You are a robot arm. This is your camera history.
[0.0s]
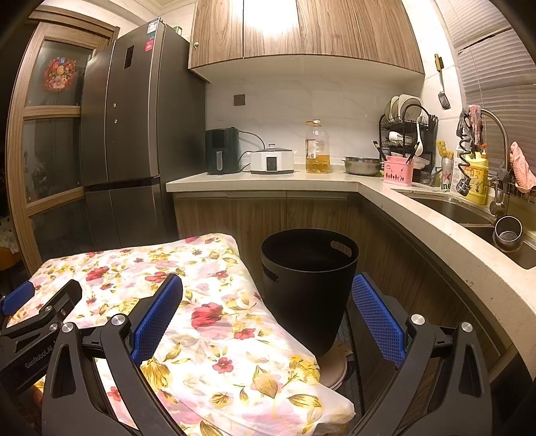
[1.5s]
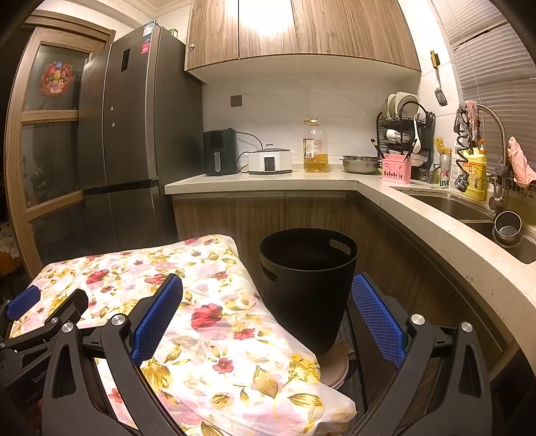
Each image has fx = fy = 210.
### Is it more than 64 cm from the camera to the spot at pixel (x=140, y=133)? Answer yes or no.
Yes

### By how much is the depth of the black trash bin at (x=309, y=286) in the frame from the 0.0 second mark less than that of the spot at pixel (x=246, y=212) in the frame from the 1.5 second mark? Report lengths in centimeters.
65.7 cm

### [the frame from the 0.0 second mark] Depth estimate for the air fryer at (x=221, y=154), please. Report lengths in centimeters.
121.8 cm

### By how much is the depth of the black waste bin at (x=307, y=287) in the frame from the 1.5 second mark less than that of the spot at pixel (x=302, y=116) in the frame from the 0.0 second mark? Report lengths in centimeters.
97.3 cm

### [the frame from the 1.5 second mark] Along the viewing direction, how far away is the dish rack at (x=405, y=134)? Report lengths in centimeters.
93.6 cm

